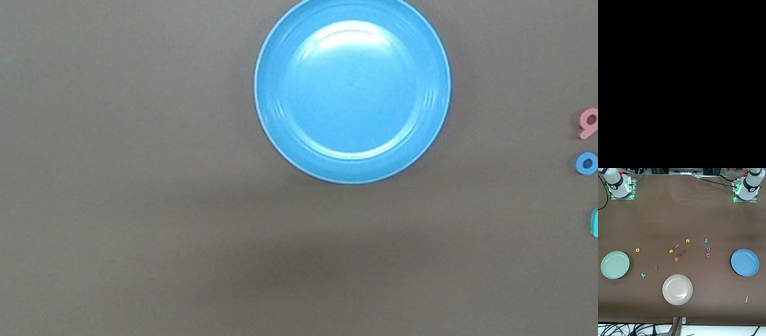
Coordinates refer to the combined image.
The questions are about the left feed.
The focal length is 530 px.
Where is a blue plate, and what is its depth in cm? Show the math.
Location: (353, 86)
Edges: (254, 85), (451, 85)
Size in pixels = 451 - 254 = 197 px
True size: about 20.0 cm
Depth = focal length * true size / size in pixels = 530 * 20.0 / 197 = 53.8 cm
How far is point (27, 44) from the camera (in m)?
0.55
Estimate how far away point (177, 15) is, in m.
0.55
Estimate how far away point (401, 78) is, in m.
0.55
